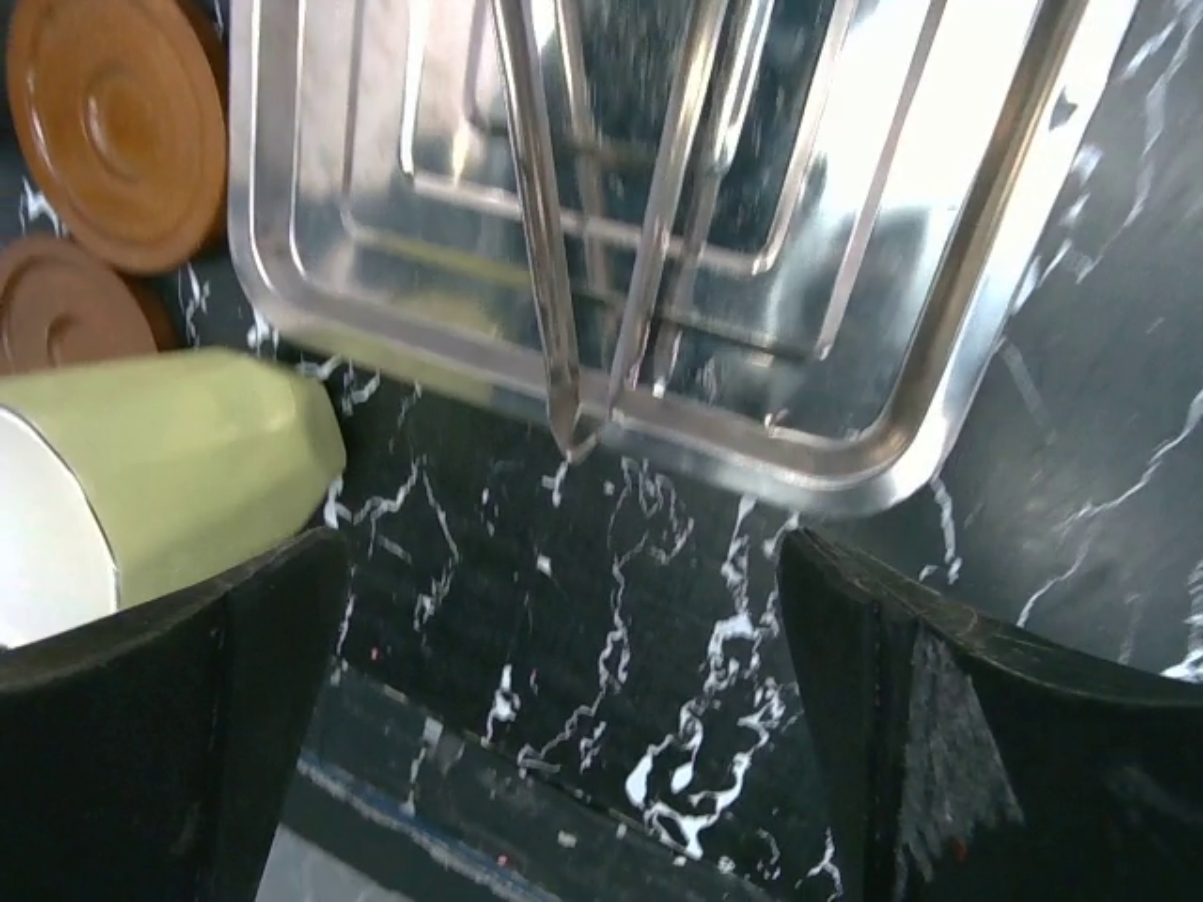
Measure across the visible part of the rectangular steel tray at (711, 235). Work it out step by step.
Actual size ≈ 26.3 cm
Edge pixels: (234, 257), (1029, 257)
Size in the image = 1029 − 234 = 795 px
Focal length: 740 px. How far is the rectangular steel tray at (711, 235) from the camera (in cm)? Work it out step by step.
Distance from the camera = focal length × actual size ÷ size in the image = 740 × 26.3 ÷ 795 = 24.5 cm
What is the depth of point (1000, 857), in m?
0.073
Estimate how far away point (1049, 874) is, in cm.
6.8
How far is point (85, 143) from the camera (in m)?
0.286
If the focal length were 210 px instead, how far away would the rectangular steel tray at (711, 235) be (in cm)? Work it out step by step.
Distance from the camera = focal length × actual size ÷ size in the image = 210 × 26.3 ÷ 795 = 6.9 cm
